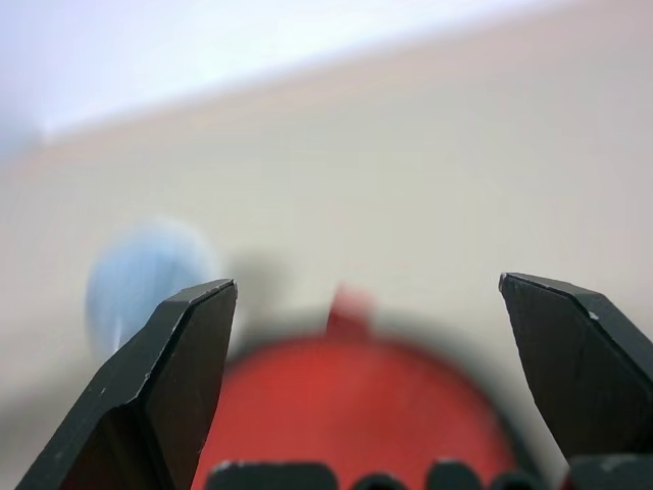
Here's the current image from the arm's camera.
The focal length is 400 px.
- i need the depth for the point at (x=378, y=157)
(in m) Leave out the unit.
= 0.334
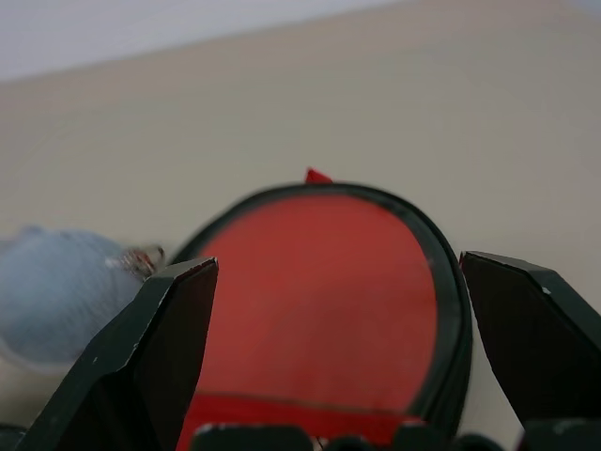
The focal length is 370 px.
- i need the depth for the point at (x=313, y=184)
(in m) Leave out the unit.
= 0.256
